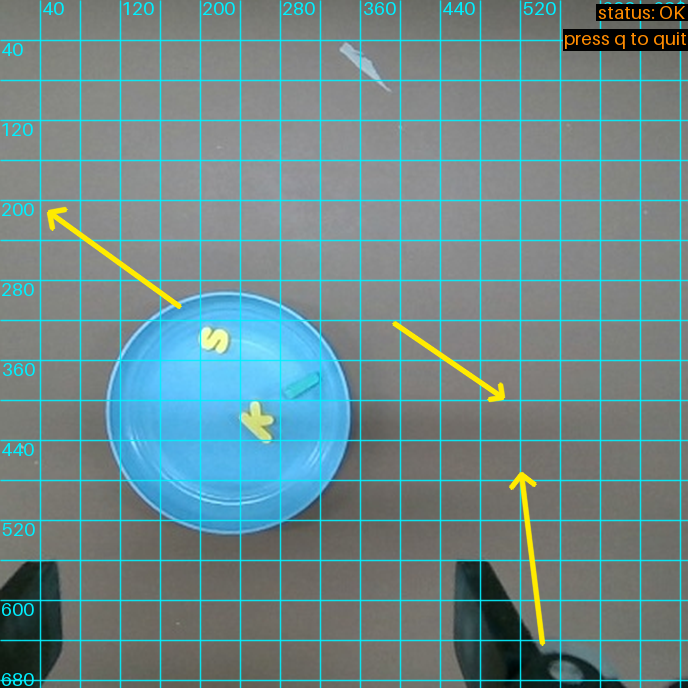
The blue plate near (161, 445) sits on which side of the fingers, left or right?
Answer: left
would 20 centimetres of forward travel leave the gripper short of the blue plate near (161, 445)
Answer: yes
